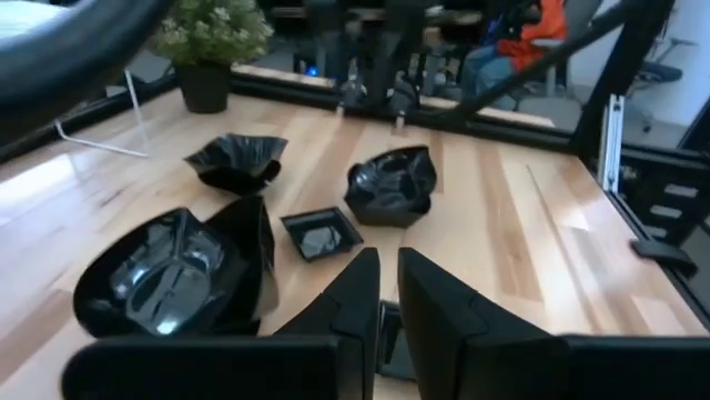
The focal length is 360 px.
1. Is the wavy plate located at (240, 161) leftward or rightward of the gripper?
left
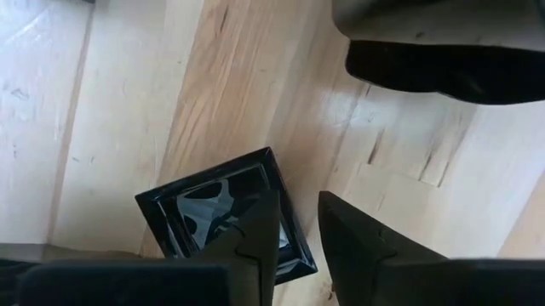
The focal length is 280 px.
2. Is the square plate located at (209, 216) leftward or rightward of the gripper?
left
